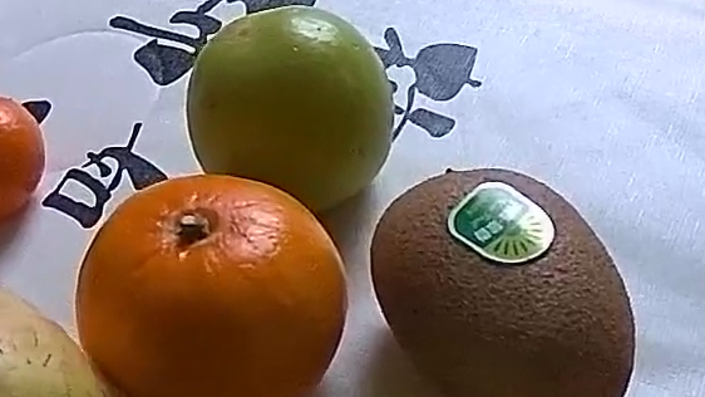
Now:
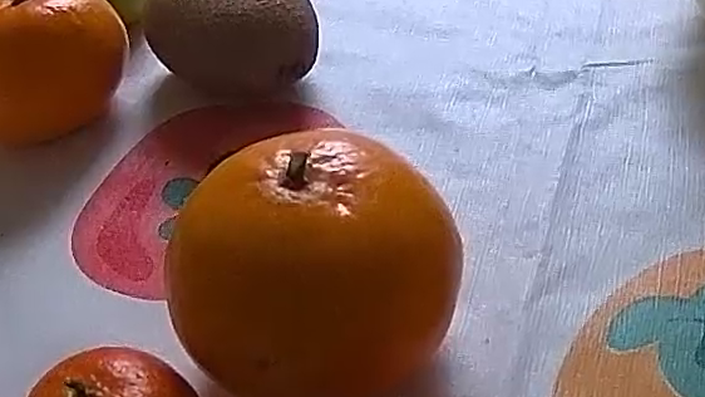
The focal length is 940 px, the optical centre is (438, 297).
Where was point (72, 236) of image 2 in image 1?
out of view
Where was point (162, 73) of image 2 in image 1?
[382, 320]
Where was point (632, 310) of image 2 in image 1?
out of view
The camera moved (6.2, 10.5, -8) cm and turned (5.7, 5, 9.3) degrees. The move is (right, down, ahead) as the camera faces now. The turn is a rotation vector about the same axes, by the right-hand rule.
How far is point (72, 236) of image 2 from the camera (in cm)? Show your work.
Same point in image 1: out of view, so can't triangulate
Depth ≈ 24.5 cm
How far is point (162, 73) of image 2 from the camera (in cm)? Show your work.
Same point in image 1: (382, 320)
Lens distortion: too large to triangulate
Depth ≈ 29.7 cm
